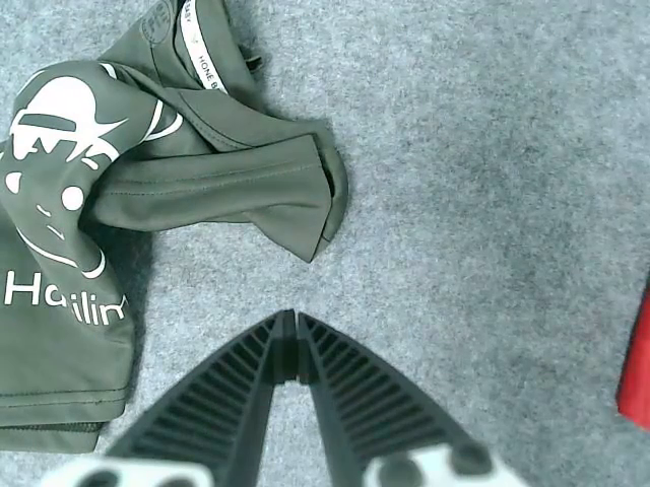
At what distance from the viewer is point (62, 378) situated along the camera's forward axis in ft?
0.856

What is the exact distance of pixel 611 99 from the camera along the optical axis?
26.8cm

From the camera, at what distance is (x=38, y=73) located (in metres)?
0.243

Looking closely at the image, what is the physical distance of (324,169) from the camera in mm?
255

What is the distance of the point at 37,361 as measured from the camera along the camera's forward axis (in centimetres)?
26.0

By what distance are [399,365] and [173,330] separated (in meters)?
0.138

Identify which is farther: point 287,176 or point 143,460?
point 287,176

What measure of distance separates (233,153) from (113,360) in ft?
0.450

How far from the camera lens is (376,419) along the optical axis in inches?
3.48

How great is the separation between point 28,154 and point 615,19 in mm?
330

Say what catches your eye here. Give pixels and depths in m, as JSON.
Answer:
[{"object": "red shirt", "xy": [638, 376], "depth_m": 0.259}, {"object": "olive shirt", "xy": [123, 171], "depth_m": 0.229}]

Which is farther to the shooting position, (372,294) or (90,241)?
(372,294)

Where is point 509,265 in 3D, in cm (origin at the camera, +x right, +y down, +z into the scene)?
(10.9, 1.2, 27.0)

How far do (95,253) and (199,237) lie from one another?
0.060 metres

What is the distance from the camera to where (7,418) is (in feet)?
0.837

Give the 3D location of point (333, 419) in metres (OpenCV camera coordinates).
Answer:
(0.002, 0.034, 0.090)

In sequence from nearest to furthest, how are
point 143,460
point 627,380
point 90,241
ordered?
point 143,460 → point 90,241 → point 627,380

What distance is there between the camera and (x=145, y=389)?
0.911 feet
